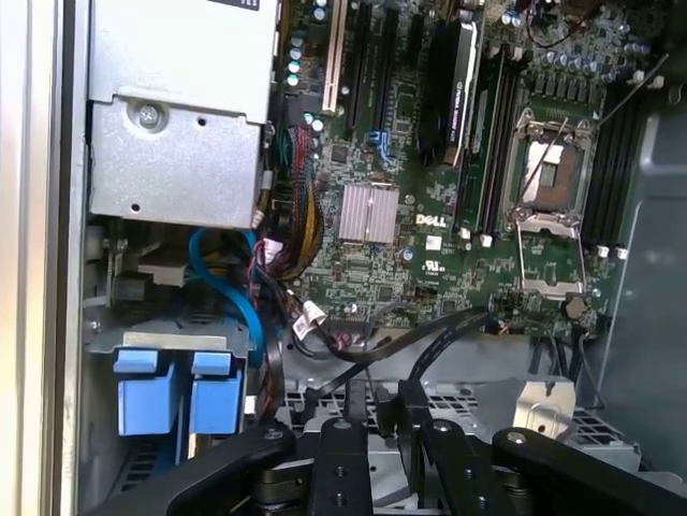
The point at [230, 478] is how far from the camera? [inches] Tell me briefly.
=> Around 4 inches.
Which is farther away in this picture, the point at [278, 473] or the point at [268, 227]? Answer in a sentence.
=> The point at [268, 227] is more distant.
how far away is the point at [268, 227] from the point at [278, 473]
[inches] Answer in a sentence.
=> My estimate is 9 inches.
From the camera's point of view, is the point at [325, 454] or the point at [300, 384] farther away? Answer in a sentence.
=> The point at [300, 384] is farther.
Tell me if the point at [470, 501] is nearer to the camera than 2.4 inches. Return a boolean.
=> false
i need the depth for the point at [564, 96]
[inches] Answer in a sentence.
=> It's roughly 14 inches from the lens.
